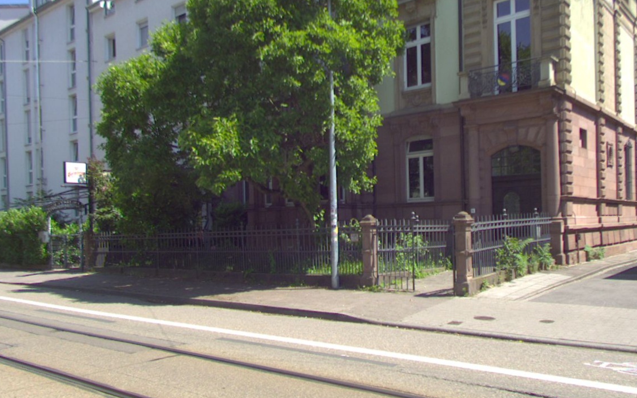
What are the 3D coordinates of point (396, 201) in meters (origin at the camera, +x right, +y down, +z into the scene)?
(2.74, 0.09, 19.64)

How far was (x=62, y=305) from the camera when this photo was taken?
12.2 m

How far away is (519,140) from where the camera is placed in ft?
55.4

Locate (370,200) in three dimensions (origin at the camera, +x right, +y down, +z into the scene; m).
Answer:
(1.89, 0.05, 20.34)

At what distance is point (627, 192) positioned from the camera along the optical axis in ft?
73.3

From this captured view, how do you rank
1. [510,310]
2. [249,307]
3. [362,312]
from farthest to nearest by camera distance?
[249,307] > [362,312] > [510,310]

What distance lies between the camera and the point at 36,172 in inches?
1502

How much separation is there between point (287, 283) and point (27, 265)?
15871mm

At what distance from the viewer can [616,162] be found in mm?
20490

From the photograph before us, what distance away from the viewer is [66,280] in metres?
18.6

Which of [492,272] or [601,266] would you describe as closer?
[492,272]

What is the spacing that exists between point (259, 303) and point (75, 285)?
26.1ft

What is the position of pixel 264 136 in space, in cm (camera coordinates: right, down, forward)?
(-123, -140, 1324)

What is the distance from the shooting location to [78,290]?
1633 centimetres

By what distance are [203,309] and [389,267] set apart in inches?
176

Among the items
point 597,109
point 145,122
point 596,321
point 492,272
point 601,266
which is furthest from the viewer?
point 597,109

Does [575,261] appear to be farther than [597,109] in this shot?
No

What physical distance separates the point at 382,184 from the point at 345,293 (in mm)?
8781

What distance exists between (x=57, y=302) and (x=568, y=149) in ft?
45.8

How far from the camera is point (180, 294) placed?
13.5 meters

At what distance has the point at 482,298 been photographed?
10.5 metres

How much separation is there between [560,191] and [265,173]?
8415 millimetres

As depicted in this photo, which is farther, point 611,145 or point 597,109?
point 611,145
